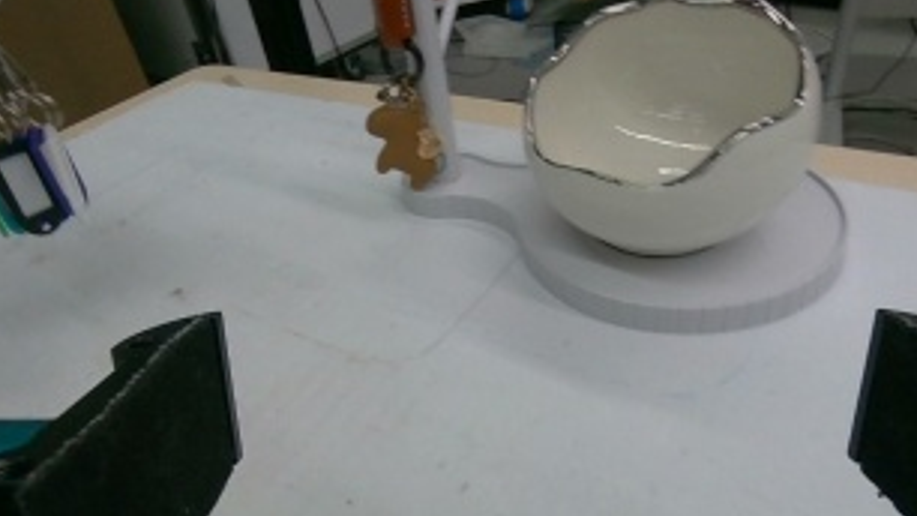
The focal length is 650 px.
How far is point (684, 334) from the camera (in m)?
0.298
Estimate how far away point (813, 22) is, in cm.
227.6
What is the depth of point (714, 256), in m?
0.317
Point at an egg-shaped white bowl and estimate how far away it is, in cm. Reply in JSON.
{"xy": [672, 100], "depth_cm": 34.4}
